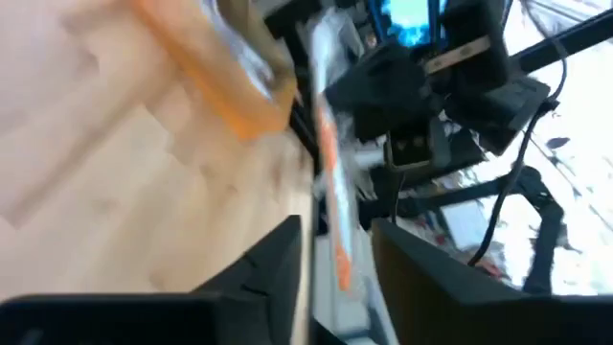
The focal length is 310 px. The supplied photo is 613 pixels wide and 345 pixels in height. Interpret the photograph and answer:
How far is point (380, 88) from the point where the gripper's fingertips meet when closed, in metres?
0.16

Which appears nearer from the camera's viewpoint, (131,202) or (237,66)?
(131,202)

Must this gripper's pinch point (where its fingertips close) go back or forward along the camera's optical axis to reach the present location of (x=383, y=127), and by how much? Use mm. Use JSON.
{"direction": "forward", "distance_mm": 159}

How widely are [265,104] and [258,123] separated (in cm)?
2.9

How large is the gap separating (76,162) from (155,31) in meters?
0.20

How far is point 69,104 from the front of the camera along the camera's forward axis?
0.23m

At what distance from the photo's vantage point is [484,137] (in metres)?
0.30

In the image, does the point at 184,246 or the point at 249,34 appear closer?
the point at 184,246

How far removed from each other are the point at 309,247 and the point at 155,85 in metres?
0.32

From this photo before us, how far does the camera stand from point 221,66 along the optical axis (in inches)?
14.70

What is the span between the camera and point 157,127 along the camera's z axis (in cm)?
30.4

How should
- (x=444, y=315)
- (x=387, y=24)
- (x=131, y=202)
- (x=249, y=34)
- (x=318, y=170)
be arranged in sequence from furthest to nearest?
(x=387, y=24)
(x=318, y=170)
(x=249, y=34)
(x=131, y=202)
(x=444, y=315)

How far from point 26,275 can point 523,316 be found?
23.1 cm

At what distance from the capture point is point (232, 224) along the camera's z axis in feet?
1.14

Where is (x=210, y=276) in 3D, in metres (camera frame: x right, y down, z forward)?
(-0.093, 0.095, 0.290)

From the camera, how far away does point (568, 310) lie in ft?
0.12

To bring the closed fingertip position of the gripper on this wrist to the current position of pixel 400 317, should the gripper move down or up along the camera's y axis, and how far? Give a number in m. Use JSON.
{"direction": "down", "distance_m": 0.019}

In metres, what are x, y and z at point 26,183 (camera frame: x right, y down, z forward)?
(-0.174, 0.005, 0.189)

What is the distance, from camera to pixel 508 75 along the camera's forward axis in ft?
0.65

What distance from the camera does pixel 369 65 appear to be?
8.91 inches

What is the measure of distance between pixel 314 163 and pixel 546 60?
0.45 m

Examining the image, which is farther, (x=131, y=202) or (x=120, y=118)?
(x=120, y=118)

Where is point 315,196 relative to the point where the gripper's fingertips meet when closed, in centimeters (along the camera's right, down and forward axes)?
(0.2, 2.3, 49.5)

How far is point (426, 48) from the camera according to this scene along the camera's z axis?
0.24 meters

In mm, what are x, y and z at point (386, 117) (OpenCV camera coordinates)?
(63, -47, 254)

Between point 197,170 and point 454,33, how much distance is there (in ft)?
0.88

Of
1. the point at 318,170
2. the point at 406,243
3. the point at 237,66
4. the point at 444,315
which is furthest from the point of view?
the point at 318,170
